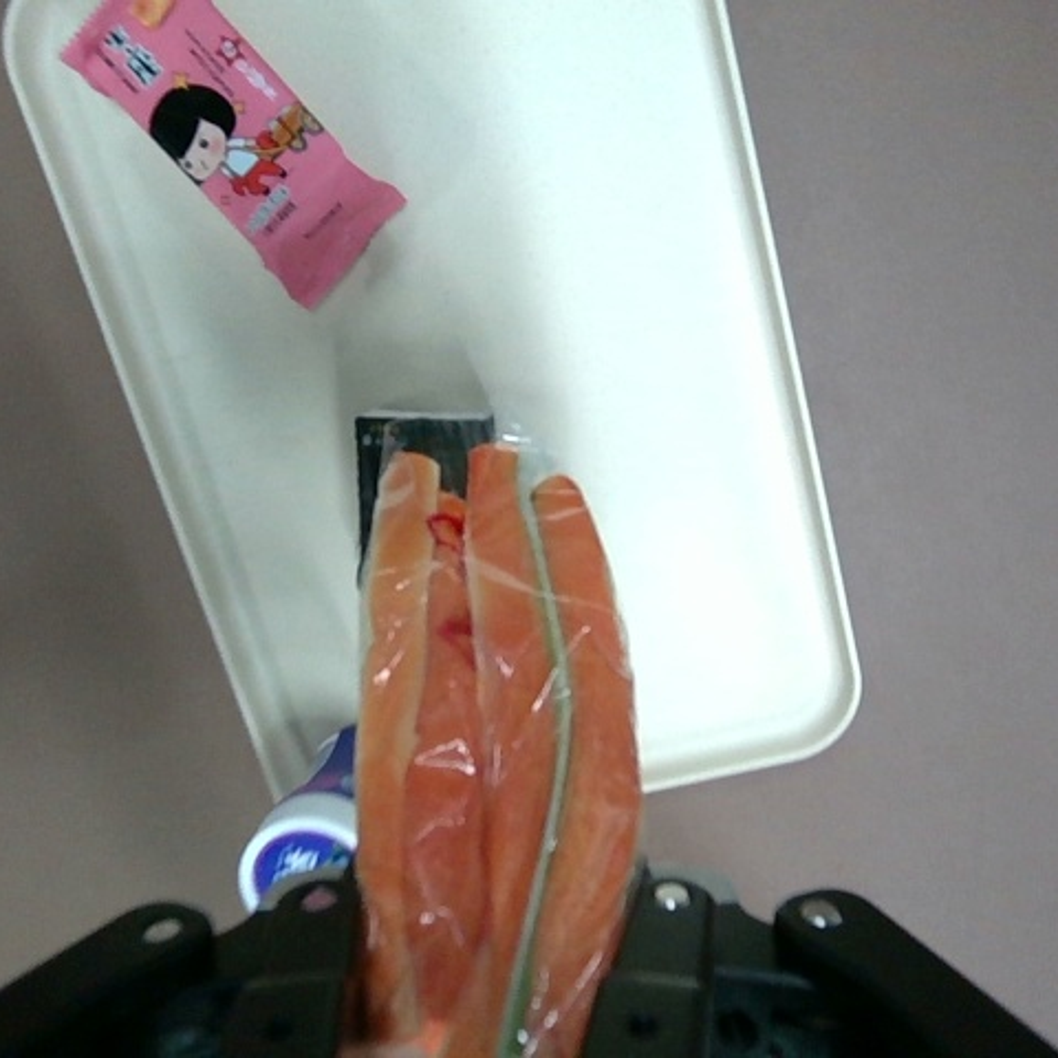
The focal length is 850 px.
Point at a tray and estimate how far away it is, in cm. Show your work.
Position in the image: (571, 281)
Edges: (142, 435), (783, 302)
Apparent size = √((783 − 142)² + (435 − 302)²) = 655 px
Actual size ≈ 27.2 cm
Distance from the camera = focal length × actual size / apparent size = 850 × 27.2 / 655 = 35.3 cm
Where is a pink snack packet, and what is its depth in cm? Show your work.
Position in the image: (186, 76)
Edges: (187, 175), (282, 82)
Apparent size = √((282 − 187)² + (175 − 82)²) = 133 px
Actual size ≈ 4.7 cm
Distance from the camera = focal length × actual size / apparent size = 850 × 4.7 / 133 = 30.0 cm
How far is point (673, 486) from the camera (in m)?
0.357
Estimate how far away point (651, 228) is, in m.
0.334
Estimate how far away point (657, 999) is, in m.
0.082
